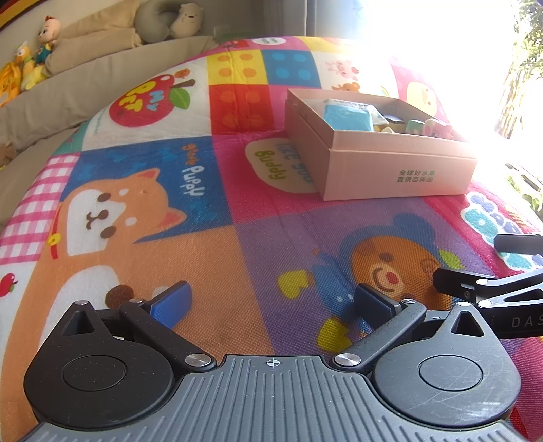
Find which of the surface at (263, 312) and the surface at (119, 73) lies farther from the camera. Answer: surface at (119, 73)
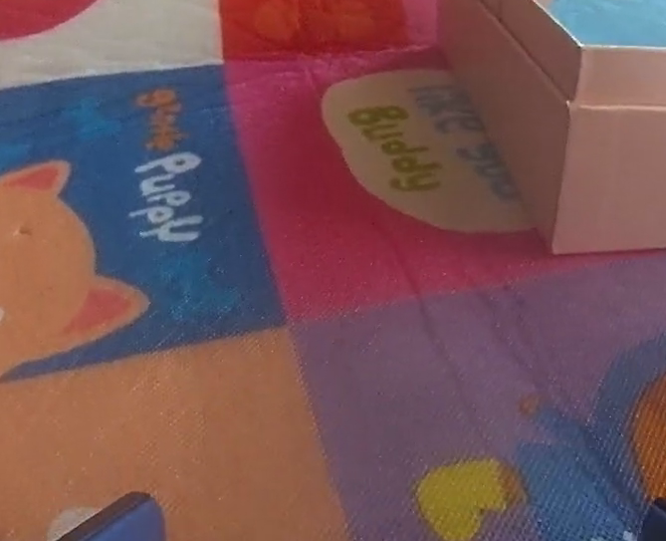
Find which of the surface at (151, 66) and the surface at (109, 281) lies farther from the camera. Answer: surface at (151, 66)
